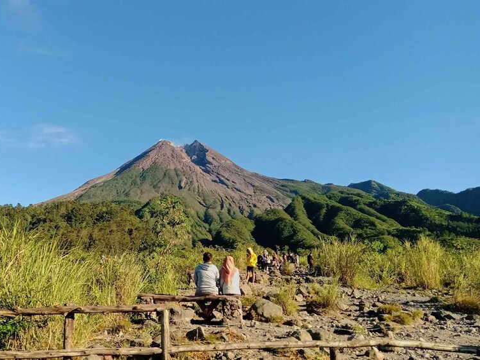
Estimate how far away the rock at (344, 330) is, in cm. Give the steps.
Edge pixels: (333, 330), (352, 330)
Real span ≈ 36.7 cm
Span in the image = 352 - 333 = 19 px
Focal length ≈ 380 px
Depth = focal length × real span / span in the image = 380 × 36.7 / 19 = 734.0 cm
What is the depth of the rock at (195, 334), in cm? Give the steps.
Edge pixels: (185, 335), (205, 335)
Real span ≈ 32.8 cm
Span in the image = 205 - 185 = 20 px
Depth = focal length × real span / span in the image = 380 × 32.8 / 20 = 623.2 cm
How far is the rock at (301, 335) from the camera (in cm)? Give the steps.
Edge pixels: (290, 335), (311, 335)
Real span ≈ 32.9 cm
Span in the image = 311 - 290 = 21 px
Depth = focal length × real span / span in the image = 380 × 32.9 / 21 = 595.3 cm
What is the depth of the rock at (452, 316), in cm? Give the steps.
Edge pixels: (444, 312), (462, 317)
Real span ≈ 42.4 cm
Span in the image = √((462 - 444)² + (317 - 312)²) = 19 px
Depth = focal length × real span / span in the image = 380 × 42.4 / 19 = 848.0 cm
